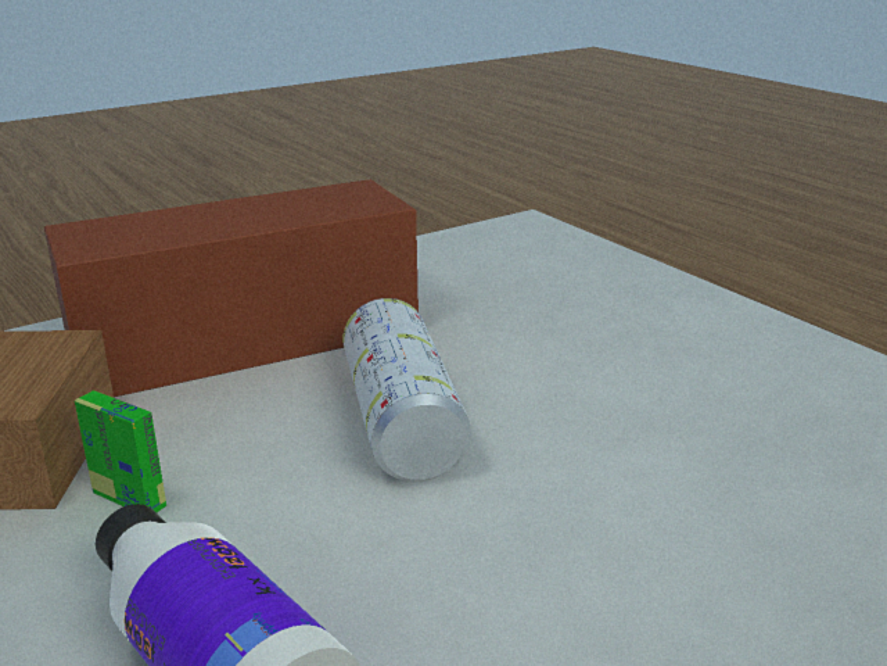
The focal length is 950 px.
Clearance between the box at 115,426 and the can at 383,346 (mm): 106
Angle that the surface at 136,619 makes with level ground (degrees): 69
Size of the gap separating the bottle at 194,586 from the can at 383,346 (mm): 103
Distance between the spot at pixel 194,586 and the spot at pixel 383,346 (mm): 212
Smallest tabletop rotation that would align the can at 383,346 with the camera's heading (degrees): 12
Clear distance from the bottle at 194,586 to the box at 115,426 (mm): 42
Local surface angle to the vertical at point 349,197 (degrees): 90
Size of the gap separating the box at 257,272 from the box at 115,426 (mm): 95
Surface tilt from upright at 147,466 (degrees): 1
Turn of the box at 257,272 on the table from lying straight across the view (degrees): 26
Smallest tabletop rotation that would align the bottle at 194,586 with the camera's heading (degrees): 41
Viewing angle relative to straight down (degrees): 64
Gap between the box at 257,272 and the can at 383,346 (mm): 37
